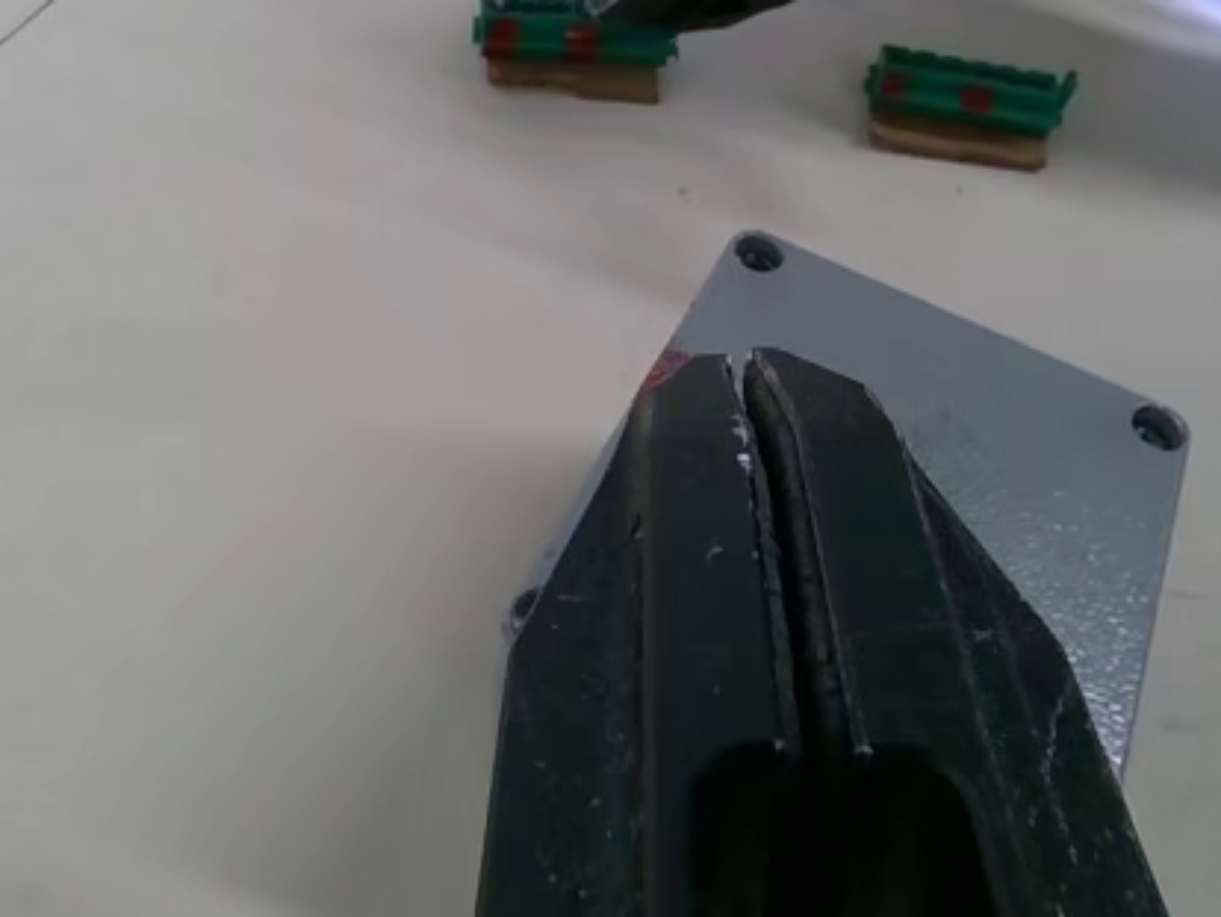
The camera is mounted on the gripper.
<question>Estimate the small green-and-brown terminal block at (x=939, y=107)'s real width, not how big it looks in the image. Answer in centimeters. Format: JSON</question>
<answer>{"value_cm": 2.3}</answer>
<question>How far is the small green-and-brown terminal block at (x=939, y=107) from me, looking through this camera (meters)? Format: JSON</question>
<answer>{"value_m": 0.261}</answer>
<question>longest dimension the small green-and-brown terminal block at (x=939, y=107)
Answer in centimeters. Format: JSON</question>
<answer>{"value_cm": 4.4}</answer>
